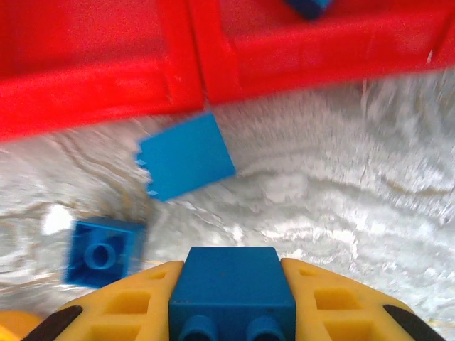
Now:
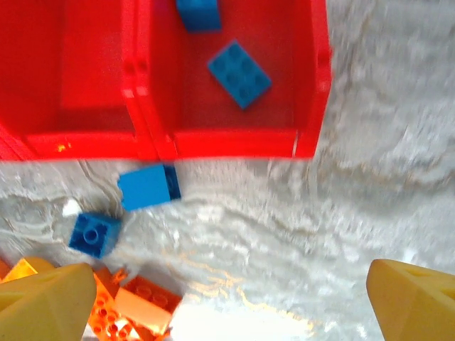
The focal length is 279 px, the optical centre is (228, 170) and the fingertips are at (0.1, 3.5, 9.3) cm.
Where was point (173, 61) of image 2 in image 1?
out of view
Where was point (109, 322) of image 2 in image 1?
out of view
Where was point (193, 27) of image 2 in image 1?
out of view
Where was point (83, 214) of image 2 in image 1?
[82, 222]
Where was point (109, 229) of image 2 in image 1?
[129, 239]
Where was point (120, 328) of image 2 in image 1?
out of view
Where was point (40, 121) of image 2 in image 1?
out of view
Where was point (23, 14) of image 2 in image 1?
out of view
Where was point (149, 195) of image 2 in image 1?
[195, 167]
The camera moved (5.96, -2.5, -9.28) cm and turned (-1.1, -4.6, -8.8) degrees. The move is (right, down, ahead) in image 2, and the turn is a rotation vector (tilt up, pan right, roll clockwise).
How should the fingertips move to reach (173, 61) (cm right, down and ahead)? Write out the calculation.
Same point in image 1: out of view, so can't triangulate
Depth by eye ~ 21.8 cm
Right of the camera = (x - centre x) * depth / focal length = (173 - 228) * 21.8 / 279 = -4.3 cm
Down from the camera = (y - centre y) * depth / focal length = (61 - 170) * 21.8 / 279 = -8.5 cm
Offset = (right, down, depth) - fingertips = (-4.3, -8.5, 21.8) - (0.1, 3.5, 9.3) = (-4.4, -12.0, 12.5) cm
Between the fingers? no
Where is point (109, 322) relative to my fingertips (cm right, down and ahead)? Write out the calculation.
Same point in image 1: out of view, so can't triangulate
Depth by eye ~ 23.5 cm
Right of the camera ~ -10.2 cm
Down from the camera ~ 13.0 cm
Offset = (right, down, depth) - fingertips = (-10.2, 13.0, 23.5) - (0.1, 3.5, 9.3) = (-10.3, 9.5, 14.2) cm
Between the fingers? no
